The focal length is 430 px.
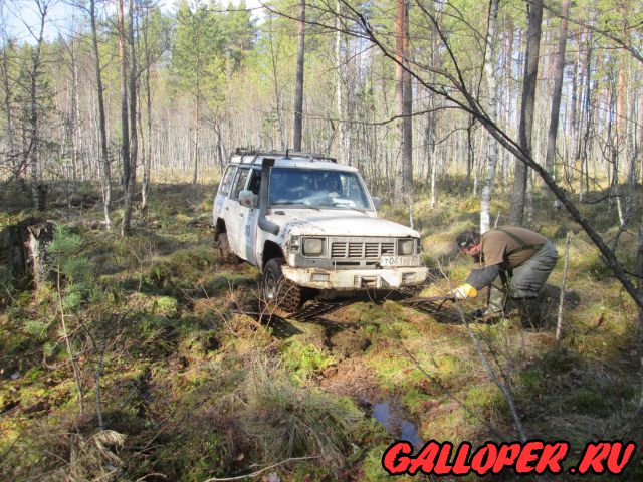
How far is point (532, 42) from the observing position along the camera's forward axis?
8516 millimetres

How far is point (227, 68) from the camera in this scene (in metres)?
30.1

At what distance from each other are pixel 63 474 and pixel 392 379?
2.80 metres

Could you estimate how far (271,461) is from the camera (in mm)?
2875

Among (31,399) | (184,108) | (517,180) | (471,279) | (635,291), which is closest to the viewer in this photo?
(635,291)

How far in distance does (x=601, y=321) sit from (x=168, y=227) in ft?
34.3

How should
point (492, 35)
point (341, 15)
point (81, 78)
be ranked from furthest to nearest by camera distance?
point (81, 78), point (492, 35), point (341, 15)

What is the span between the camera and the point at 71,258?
3.38 meters

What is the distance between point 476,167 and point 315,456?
18221 mm

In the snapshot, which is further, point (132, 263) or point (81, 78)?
point (81, 78)

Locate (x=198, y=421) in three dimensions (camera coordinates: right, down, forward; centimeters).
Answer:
(-89, 131, 308)

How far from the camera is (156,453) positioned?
2.77 m

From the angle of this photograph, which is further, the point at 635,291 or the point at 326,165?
the point at 326,165

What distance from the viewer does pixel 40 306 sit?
4.75 m

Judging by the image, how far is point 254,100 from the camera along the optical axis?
121 feet

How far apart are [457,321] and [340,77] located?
40.7 ft

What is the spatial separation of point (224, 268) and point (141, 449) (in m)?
5.09

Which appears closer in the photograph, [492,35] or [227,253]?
[492,35]

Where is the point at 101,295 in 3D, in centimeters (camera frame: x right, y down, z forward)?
(-235, 59, 455)

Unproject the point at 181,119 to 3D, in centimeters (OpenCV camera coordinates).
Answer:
(-1497, -1293, 4544)

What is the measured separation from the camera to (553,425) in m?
3.13

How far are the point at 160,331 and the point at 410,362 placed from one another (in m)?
2.58

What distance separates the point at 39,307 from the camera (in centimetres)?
474
